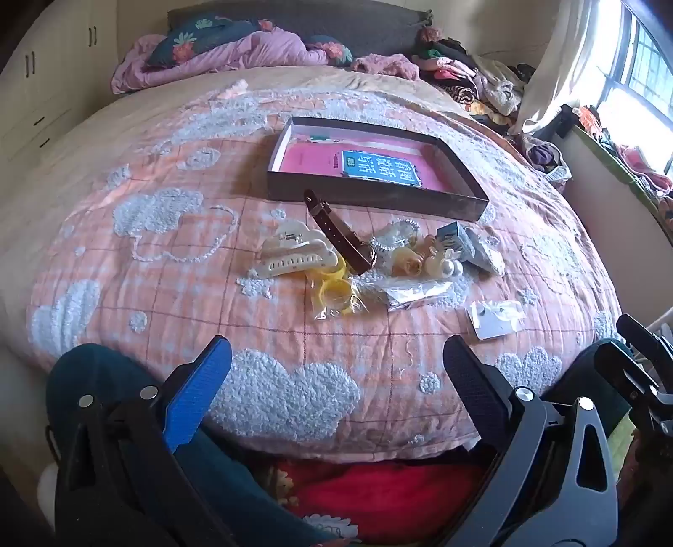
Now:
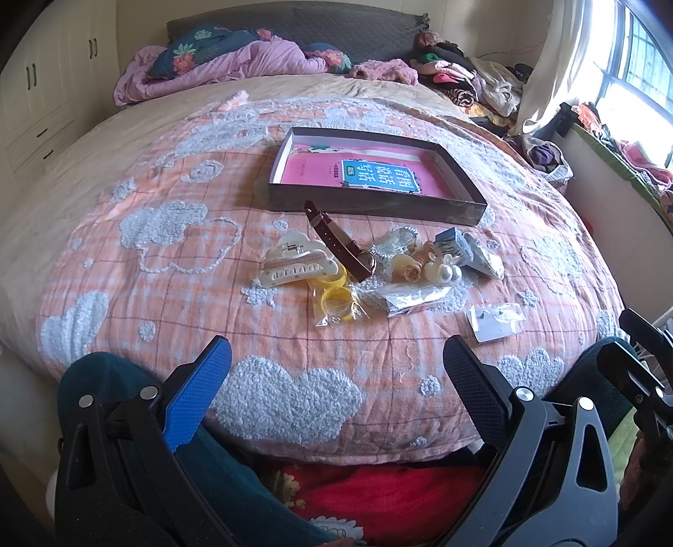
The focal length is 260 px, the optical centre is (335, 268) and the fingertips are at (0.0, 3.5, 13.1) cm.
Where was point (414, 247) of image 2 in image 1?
[415, 240]
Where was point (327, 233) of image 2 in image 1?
[327, 223]
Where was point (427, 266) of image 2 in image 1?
[429, 261]
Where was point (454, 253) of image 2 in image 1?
[456, 248]
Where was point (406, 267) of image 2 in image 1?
[406, 261]
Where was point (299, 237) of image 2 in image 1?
[298, 226]
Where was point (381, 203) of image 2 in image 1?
[382, 195]
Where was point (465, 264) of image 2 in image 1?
[466, 259]
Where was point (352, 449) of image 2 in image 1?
[348, 446]
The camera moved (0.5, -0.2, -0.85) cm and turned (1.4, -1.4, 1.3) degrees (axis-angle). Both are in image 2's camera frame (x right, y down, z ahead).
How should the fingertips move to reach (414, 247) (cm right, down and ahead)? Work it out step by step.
Same point in image 1: (415, 240)
Lens distortion: small
Without the rotation = (415, 240) rotated by (-1.4, 1.4, -1.3) degrees = (421, 244)
Parallax in x = 421 - 414 = 7 px, too small to triangulate
Depth by eye ≈ 28.9 cm
Right of the camera ≈ 9.0 cm
Down from the camera ≈ -2.4 cm
Offset = (right, down, depth) - fingertips = (9.0, -2.4, 28.9) - (0.0, 3.5, 13.1) = (9.0, -5.9, 15.8) cm
Between the fingers? no
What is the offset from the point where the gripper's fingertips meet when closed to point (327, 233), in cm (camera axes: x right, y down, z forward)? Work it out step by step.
Same point in image 1: (327, 223)
Lens distortion: small
Without the rotation = (327, 223) rotated by (-1.4, 1.4, -1.3) degrees = (332, 230)
Parallax in x = 332 - 327 = 5 px, too small to triangulate
Depth by eye ≈ 25.2 cm
Right of the camera = (x - centre x) · depth / focal length = (327 - 335) · 25.2 / 260 = -0.8 cm
Down from the camera = (y - centre y) · depth / focal length = (233 - 268) · 25.2 / 260 = -3.4 cm
Offset = (right, down, depth) - fingertips = (-0.8, -3.4, 25.2) - (0.0, 3.5, 13.1) = (-0.8, -6.9, 12.1) cm
Between the fingers? no
